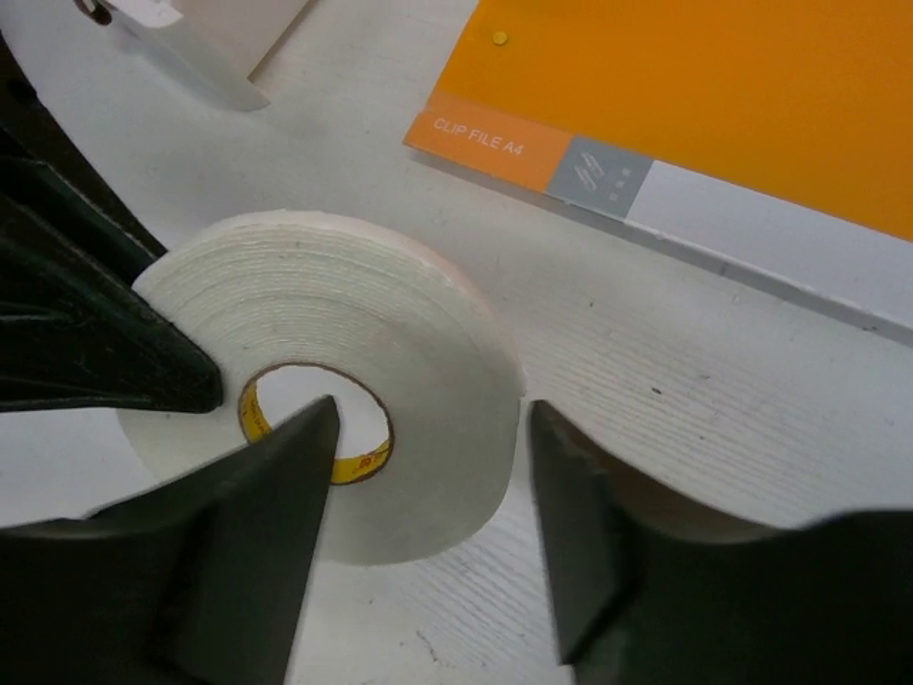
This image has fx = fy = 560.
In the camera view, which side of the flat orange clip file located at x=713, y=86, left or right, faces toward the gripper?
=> Left.
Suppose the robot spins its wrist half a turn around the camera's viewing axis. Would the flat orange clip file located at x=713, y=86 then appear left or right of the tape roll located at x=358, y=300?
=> Left.
